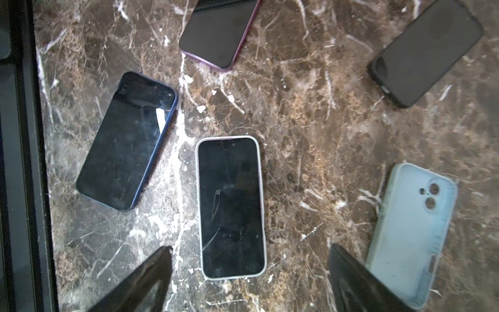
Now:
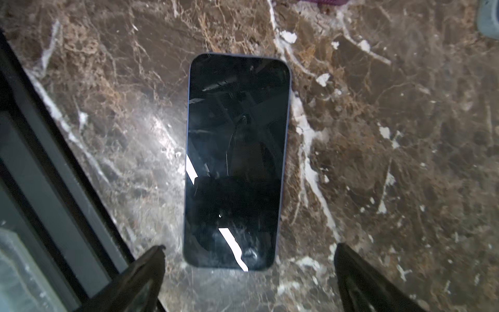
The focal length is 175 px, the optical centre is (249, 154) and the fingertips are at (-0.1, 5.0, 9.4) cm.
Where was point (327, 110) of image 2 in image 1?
[198, 127]
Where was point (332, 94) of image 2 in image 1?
[204, 118]
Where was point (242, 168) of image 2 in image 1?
[131, 140]
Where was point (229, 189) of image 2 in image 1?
[119, 150]
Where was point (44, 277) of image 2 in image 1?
out of view
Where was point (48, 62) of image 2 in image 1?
[51, 47]
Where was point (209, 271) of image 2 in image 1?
[90, 201]
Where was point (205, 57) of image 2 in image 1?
[131, 74]
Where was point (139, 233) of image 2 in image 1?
[57, 161]
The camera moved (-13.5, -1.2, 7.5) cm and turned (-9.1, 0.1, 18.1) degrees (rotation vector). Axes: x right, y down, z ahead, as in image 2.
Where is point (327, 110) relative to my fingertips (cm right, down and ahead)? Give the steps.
Match in image 1: (198, 127)
Lens distortion: small
Corrected for the turn = (198, 127) rotated by (9.1, -0.1, -18.1) degrees = (186, 116)
Parallax in x = 186 - 327 = -141 px
Pixels from centre = 186 - 249 = -63 px
Depth = (focal length · move right - pixels from centre · move ahead) / parallax = (175 · (-13.5) - (-63) · 7.5) / (-141) = (-2362.5 - (-472.5)) / (-141) = -1890 / (-141) = 13.4 cm
Right of the camera ≈ 6.0 cm
Down from the camera ≈ -3.2 cm
From the fingertips = (right, down, depth) - fingertips = (6.0, -3.2, 13.4) - (-0.1, 5.0, 9.4) = (6.1, -8.2, 4.0) cm
Would closing now pinch that exact spot? no
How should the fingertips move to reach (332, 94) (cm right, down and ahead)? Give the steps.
Match in image 1: (204, 118)
Lens distortion: small
Corrected for the turn = (204, 118) rotated by (9.1, -0.1, -18.1) degrees = (188, 105)
Parallax in x = 188 - 332 = -144 px
Pixels from centre = 188 - 249 = -61 px
Depth = (focal length · move right - pixels from centre · move ahead) / parallax = (175 · (-13.5) - (-61) · 7.5) / (-144) = (-2362.5 - (-457.5)) / (-144) = -1905 / (-144) = 13.2 cm
Right of the camera ≈ 6.2 cm
Down from the camera ≈ -4.3 cm
From the fingertips = (right, down, depth) - fingertips = (6.2, -4.3, 13.2) - (-0.1, 5.0, 9.4) = (6.3, -9.3, 3.8) cm
Would closing now pinch that exact spot? no
